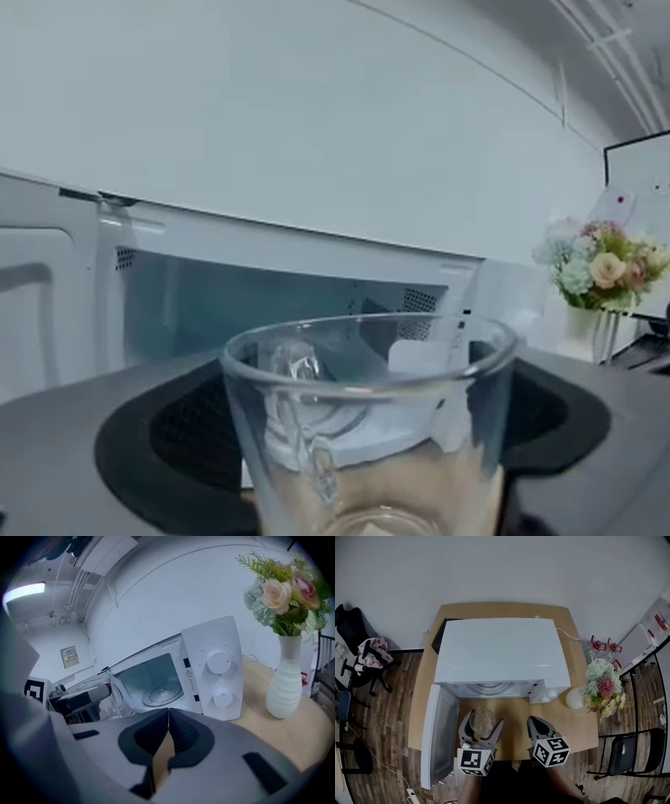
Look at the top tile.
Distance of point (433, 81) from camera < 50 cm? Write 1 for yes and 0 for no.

0

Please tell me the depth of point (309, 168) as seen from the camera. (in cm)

91.8

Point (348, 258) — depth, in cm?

20.4

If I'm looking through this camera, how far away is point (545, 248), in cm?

31.6

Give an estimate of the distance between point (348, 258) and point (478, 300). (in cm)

15.6

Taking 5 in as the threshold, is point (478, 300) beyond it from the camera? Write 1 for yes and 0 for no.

1

